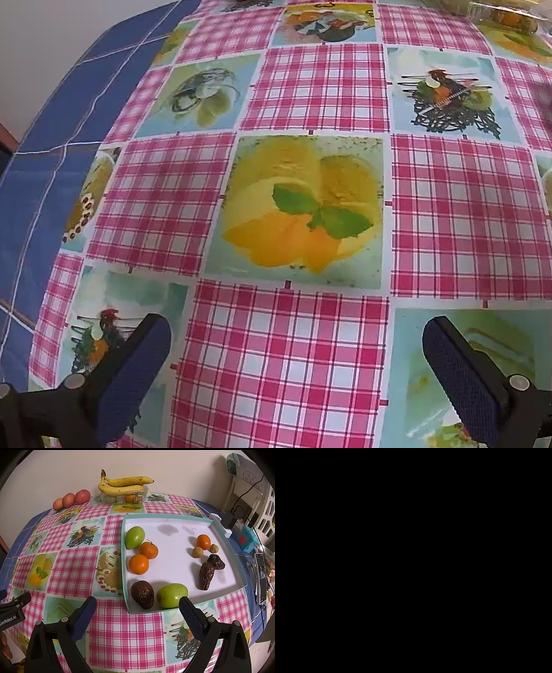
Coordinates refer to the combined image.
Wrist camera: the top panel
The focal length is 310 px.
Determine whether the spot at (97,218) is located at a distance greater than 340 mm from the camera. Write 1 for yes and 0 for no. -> 0
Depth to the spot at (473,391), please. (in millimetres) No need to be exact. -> 63
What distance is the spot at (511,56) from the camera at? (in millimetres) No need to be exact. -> 217
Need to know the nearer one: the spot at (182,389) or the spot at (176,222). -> spot at (182,389)
